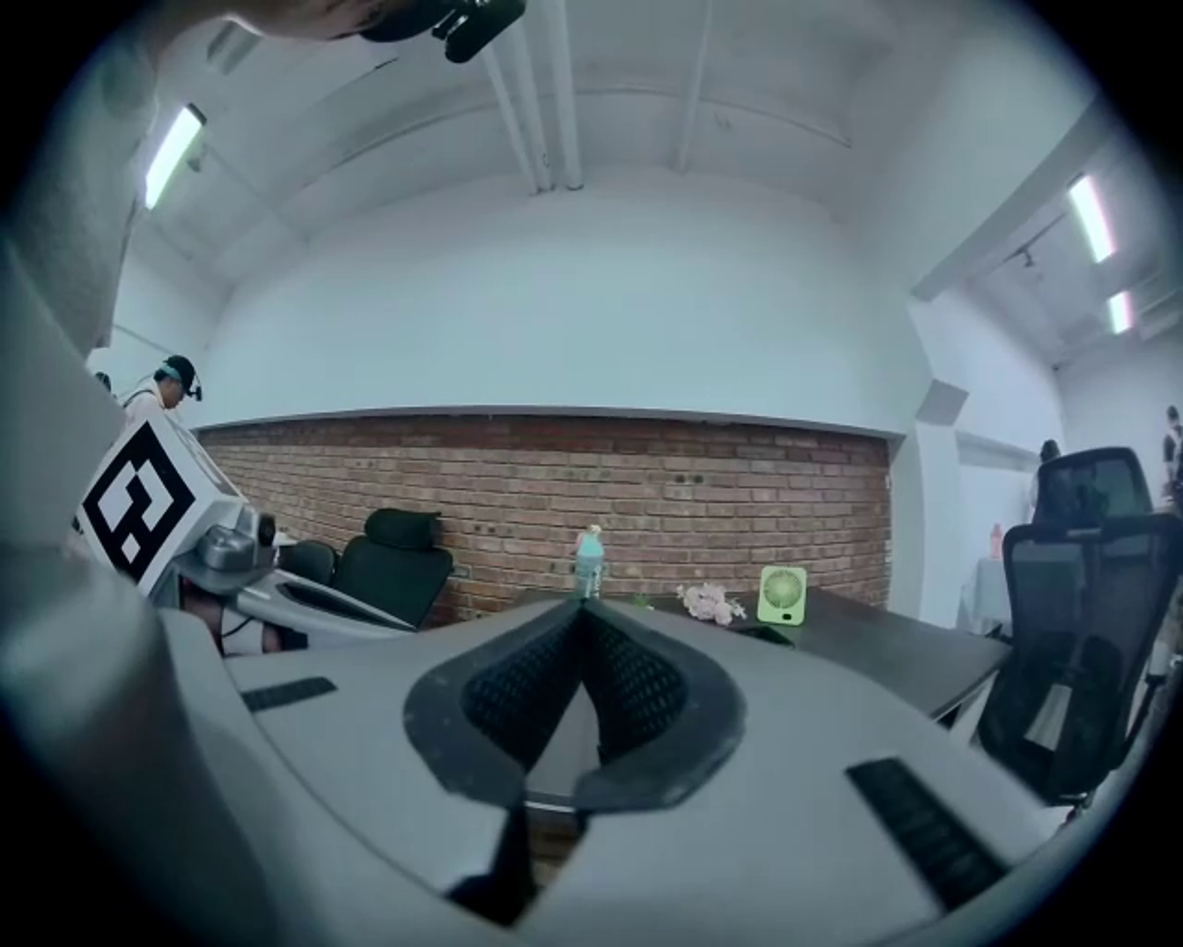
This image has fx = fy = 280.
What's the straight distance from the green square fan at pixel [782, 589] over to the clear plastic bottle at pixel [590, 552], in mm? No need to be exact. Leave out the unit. 578
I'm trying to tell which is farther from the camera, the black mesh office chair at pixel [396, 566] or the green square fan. black mesh office chair
